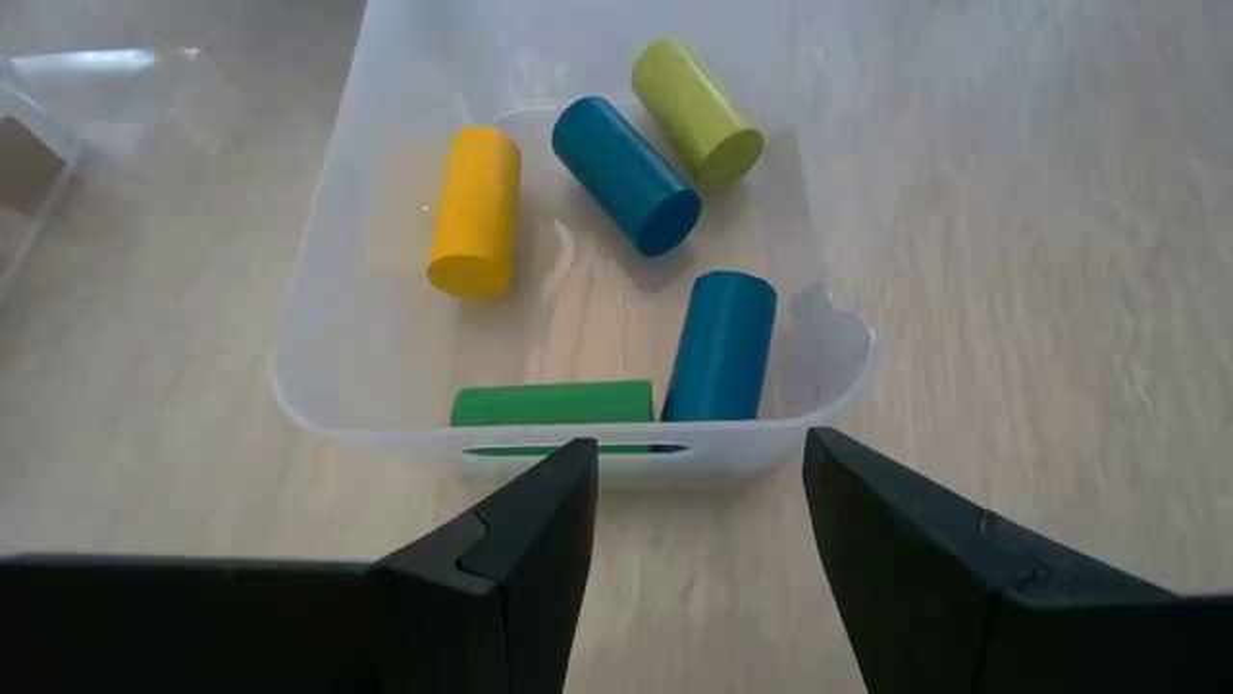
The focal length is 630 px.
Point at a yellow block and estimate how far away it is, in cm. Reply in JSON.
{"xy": [476, 211], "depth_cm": 22.0}
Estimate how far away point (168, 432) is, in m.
0.228
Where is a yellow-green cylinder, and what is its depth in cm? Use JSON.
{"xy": [708, 128], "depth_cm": 22.7}
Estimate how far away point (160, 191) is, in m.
0.281
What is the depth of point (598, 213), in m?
0.255
